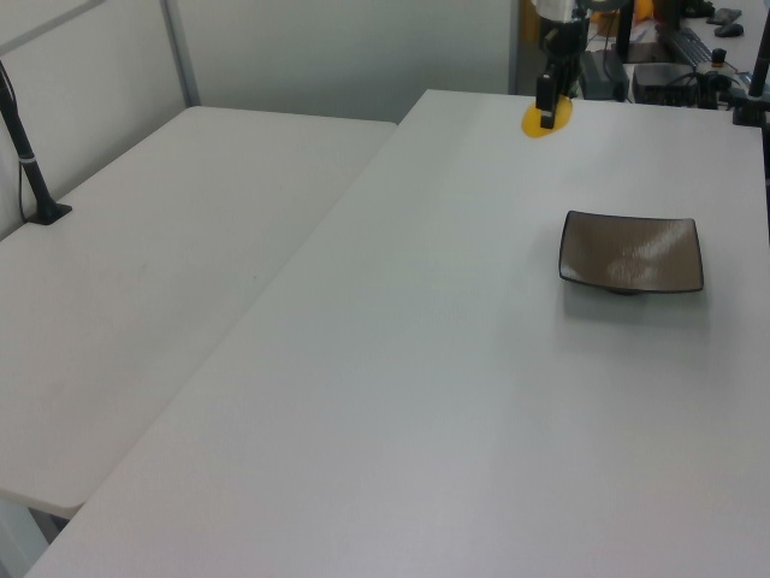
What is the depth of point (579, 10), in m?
1.07
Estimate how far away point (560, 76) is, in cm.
114.4
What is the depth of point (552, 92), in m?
1.13
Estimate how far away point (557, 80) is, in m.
1.15
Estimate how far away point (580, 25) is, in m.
1.10
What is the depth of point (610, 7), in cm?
95.1
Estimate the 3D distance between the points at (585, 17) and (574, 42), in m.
0.04
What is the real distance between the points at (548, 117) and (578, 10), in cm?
17.6
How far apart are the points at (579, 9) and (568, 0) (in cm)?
2.2
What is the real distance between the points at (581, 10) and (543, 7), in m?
0.06
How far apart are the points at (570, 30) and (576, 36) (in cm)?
1.6
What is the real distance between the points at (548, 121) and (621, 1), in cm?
27.1
